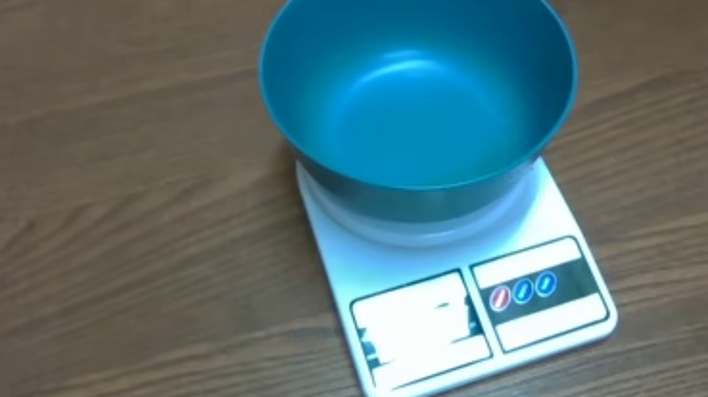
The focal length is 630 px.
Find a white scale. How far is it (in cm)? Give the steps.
Pixel: (472, 294)
Edge pixels: (332, 292), (571, 213)
Size in the image = √((571 - 332)² + (292 - 213)²) = 252 px
Real size ≈ 15.1 cm
Depth = focal length × real size / size in the image = 630 × 15.1 / 252 = 37.8 cm
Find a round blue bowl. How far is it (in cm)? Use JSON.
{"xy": [421, 56], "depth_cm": 40.2}
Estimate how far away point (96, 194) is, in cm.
41.0
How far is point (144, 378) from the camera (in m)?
0.354
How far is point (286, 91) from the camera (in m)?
0.347
